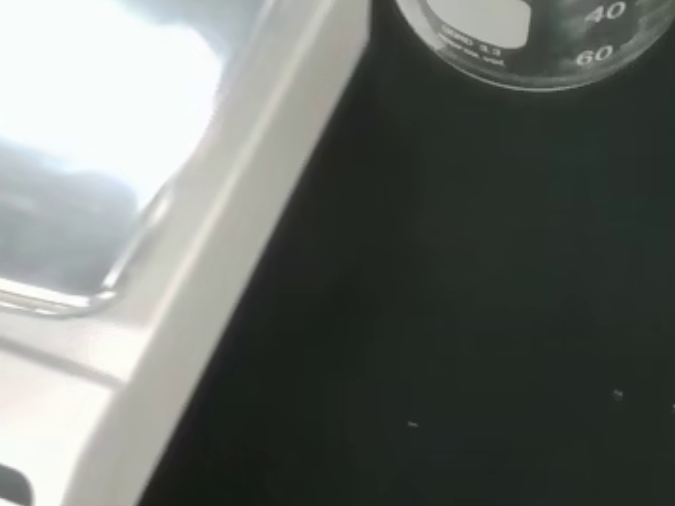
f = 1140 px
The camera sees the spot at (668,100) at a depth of 36 centimetres.
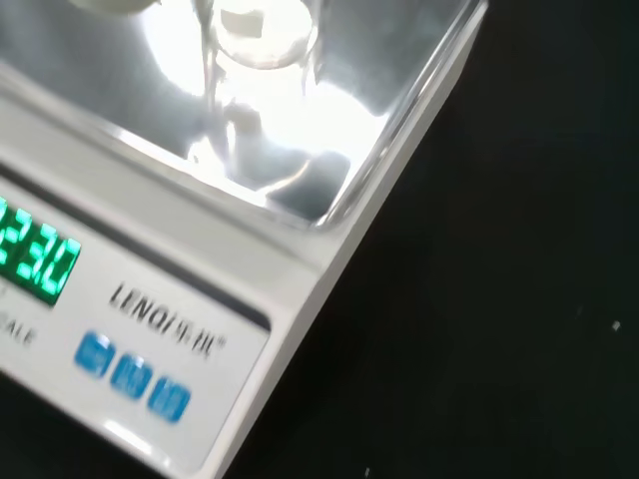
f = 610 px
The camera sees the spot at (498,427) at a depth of 26 centimetres.
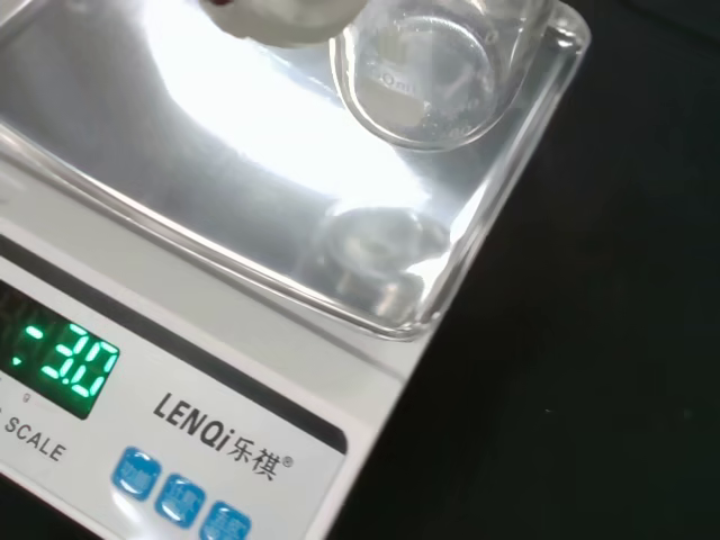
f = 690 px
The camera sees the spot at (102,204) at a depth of 22 centimetres.
